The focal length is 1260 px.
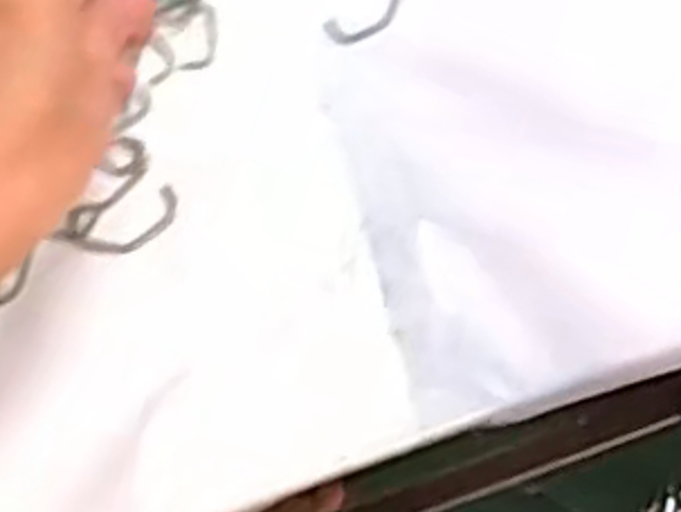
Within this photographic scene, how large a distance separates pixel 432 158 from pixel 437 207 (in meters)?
0.018

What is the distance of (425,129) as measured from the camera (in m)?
0.436

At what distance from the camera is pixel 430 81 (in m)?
0.440

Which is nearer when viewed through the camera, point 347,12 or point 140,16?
point 140,16

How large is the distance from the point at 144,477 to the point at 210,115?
0.404 ft

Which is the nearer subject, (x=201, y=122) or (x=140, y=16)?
(x=140, y=16)

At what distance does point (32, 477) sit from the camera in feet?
1.363

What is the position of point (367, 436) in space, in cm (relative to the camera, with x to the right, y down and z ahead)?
(0.9, 5.8, 41.7)

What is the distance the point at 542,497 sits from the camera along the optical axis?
3.646 feet

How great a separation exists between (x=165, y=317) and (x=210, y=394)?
30 mm

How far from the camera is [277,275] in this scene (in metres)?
0.430

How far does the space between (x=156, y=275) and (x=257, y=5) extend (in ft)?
0.340

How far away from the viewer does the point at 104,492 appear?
0.415 metres

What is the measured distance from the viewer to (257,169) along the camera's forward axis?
439mm

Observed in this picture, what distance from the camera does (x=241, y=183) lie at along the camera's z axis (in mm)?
439

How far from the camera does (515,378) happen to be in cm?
41.3

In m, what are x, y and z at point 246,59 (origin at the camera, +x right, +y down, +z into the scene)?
(-0.033, -0.070, 0.450)

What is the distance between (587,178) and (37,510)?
20.6 centimetres

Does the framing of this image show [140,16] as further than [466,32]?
No

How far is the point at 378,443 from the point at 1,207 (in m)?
0.147

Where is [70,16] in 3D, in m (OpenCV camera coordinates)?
(-0.074, -0.067, 0.355)
